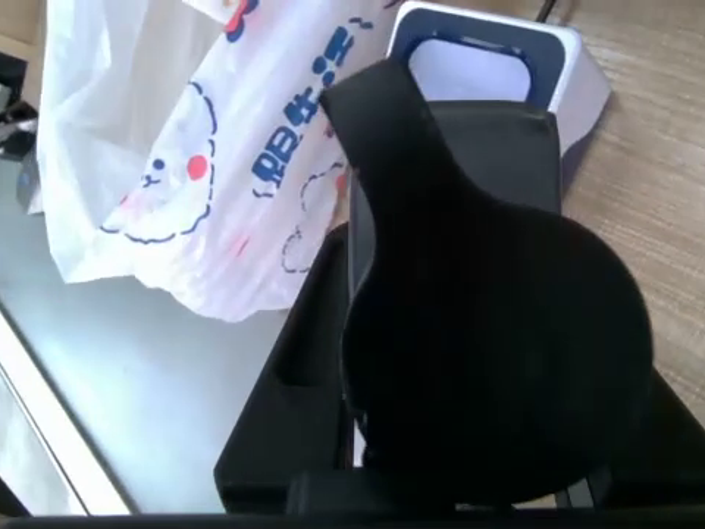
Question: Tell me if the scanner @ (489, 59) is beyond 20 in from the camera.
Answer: no

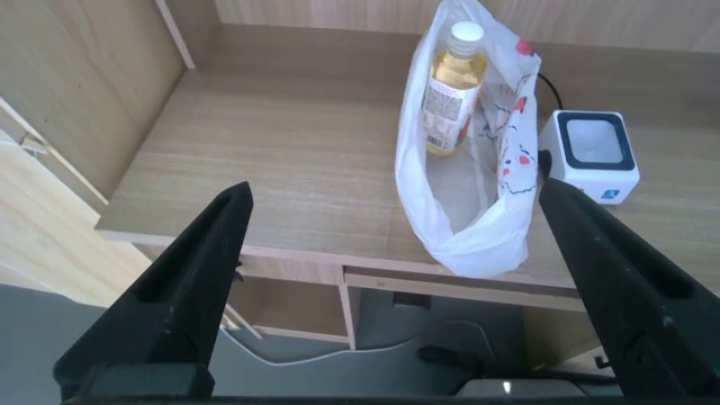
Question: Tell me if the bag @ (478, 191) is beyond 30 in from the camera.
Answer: no

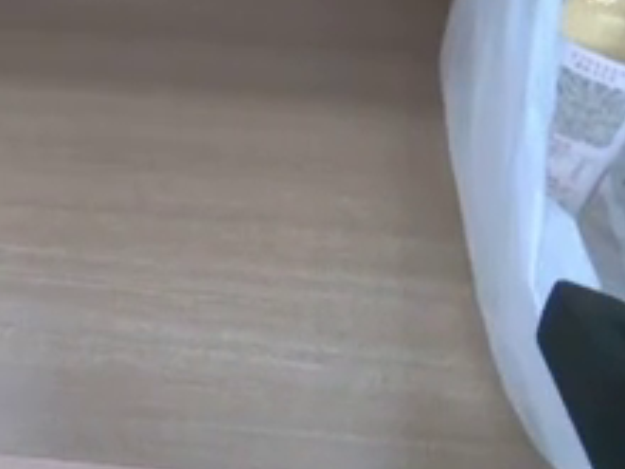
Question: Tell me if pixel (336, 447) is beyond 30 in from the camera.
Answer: no

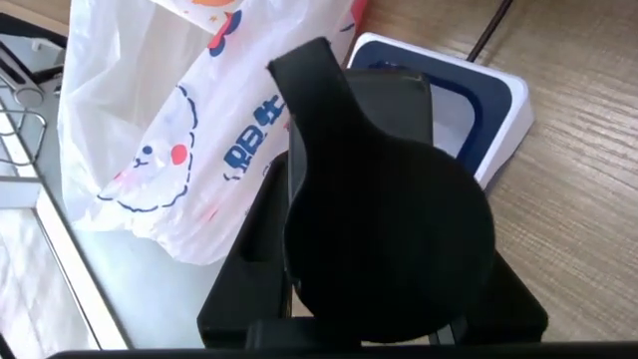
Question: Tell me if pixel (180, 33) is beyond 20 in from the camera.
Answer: no

